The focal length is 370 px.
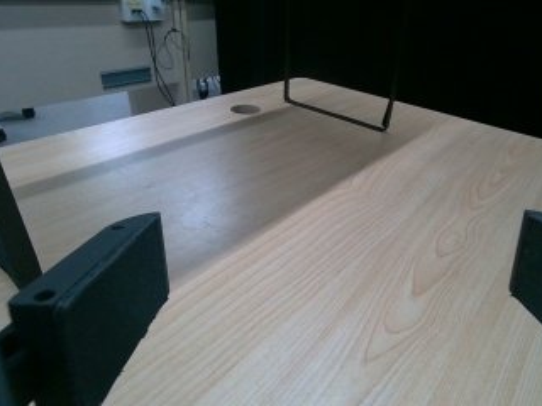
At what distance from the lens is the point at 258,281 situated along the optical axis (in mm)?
306

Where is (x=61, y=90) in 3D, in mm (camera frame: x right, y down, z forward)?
(-849, -459, 1560)

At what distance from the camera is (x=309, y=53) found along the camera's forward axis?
1.359 metres

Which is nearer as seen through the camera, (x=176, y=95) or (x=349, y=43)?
(x=349, y=43)

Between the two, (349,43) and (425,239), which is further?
(349,43)

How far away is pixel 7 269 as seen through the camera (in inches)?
12.24

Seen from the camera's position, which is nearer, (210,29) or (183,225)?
(183,225)

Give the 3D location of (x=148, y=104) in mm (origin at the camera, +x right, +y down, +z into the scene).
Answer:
(-640, -520, 1981)

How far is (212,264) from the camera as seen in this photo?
12.79 inches

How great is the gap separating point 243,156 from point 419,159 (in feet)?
0.834

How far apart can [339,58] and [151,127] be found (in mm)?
883

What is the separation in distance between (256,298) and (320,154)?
28.9cm

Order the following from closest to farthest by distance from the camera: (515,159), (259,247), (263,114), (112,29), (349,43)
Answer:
(259,247) → (515,159) → (263,114) → (349,43) → (112,29)

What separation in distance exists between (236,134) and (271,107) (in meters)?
0.154

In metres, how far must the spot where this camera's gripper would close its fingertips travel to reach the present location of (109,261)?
0.064

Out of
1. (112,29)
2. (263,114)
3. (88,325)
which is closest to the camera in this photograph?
(88,325)

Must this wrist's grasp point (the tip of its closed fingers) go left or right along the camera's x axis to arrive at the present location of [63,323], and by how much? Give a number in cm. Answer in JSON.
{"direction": "left", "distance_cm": 5.0}

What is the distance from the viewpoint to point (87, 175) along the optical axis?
0.456m

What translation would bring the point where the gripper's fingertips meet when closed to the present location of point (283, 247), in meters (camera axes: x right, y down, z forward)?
(-0.006, 0.034, 0.233)

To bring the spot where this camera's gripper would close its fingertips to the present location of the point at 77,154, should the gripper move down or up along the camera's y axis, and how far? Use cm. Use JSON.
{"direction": "up", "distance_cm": 7.1}

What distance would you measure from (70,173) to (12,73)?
4.177 feet

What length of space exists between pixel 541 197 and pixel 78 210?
54.0 centimetres

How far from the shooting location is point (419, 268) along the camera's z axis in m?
0.324

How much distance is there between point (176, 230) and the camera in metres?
0.365

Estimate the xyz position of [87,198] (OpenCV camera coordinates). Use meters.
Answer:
(-0.197, -0.005, 0.412)

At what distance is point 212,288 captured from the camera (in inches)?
11.80

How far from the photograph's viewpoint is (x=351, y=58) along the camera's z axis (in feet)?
4.010
